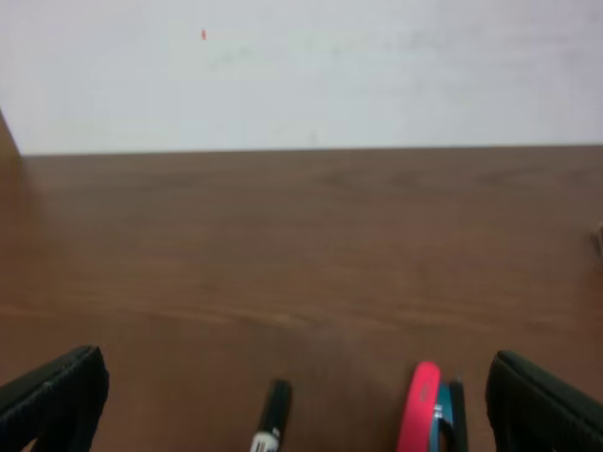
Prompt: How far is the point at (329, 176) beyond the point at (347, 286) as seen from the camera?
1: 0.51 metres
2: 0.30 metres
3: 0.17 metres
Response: 3

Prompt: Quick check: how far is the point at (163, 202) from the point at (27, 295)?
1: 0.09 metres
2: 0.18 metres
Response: 2

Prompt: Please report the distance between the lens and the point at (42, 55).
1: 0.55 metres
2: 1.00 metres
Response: 1

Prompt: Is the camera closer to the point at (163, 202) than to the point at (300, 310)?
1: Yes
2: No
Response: 2

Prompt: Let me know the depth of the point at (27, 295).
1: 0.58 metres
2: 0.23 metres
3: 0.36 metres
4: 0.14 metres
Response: 3

